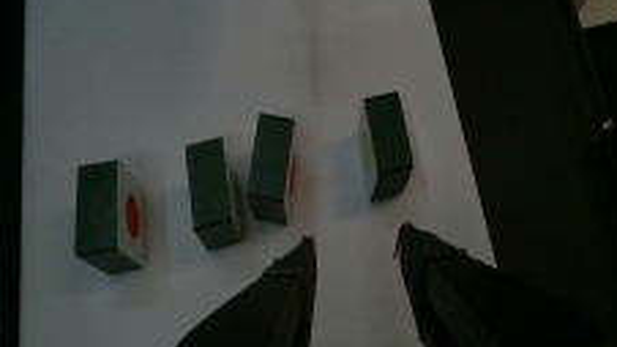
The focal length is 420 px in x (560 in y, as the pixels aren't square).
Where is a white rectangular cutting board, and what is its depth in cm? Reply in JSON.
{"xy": [143, 47], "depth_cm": 25.1}
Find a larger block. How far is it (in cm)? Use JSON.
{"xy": [110, 206], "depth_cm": 18.9}
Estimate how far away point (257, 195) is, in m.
0.195
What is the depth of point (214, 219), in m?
0.193
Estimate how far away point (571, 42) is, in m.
0.264
